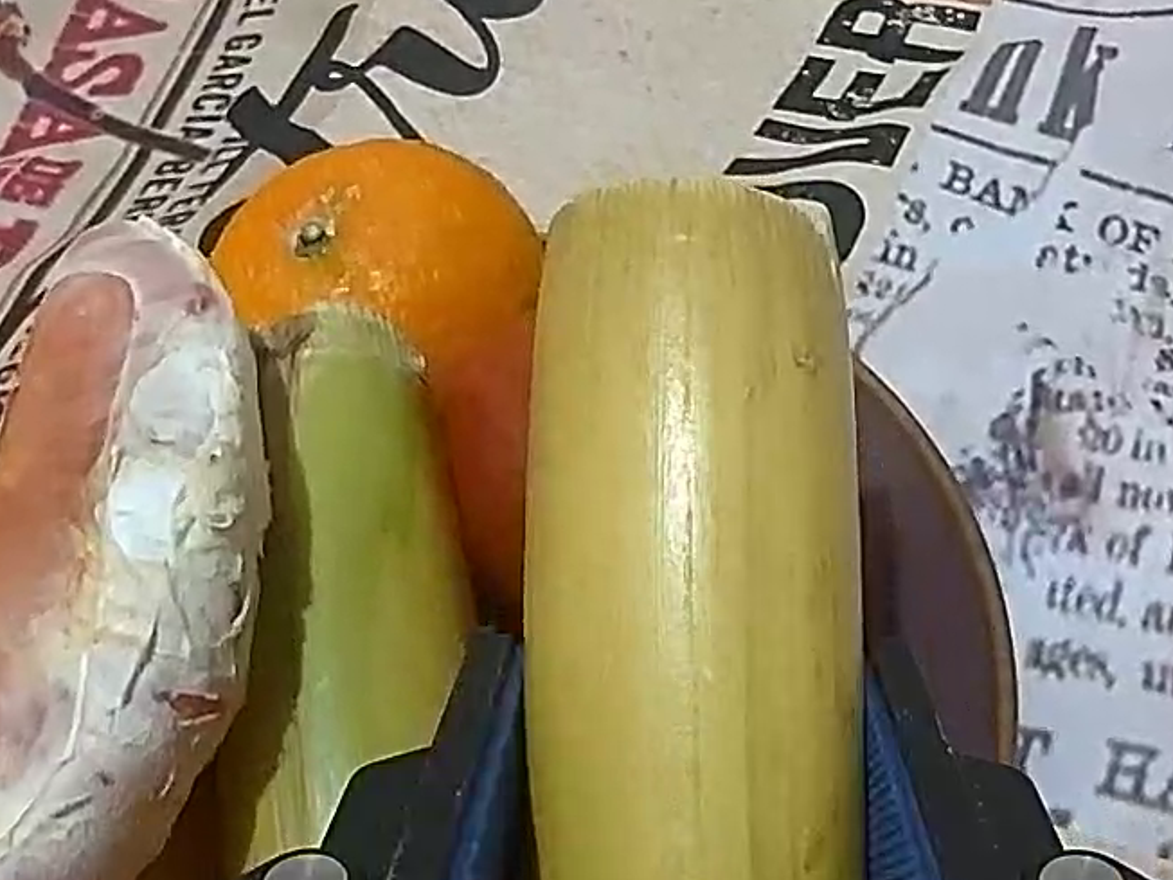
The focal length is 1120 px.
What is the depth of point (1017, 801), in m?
0.089
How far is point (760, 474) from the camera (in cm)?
10.2
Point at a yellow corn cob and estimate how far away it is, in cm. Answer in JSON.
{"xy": [695, 499], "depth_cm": 10.0}
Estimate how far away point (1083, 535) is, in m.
0.176
